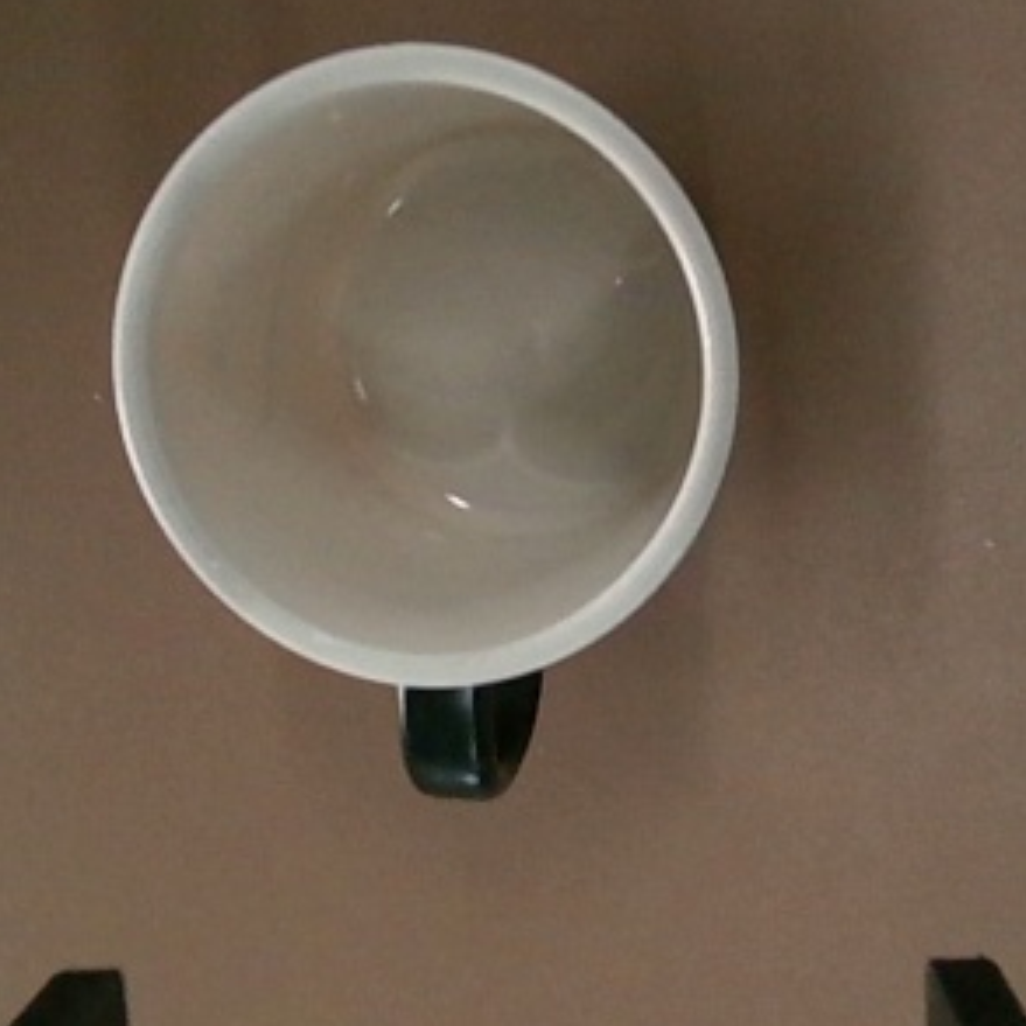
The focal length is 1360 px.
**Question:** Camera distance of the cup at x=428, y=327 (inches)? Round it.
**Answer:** 11 in

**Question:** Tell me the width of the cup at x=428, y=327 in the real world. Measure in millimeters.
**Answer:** 97 mm

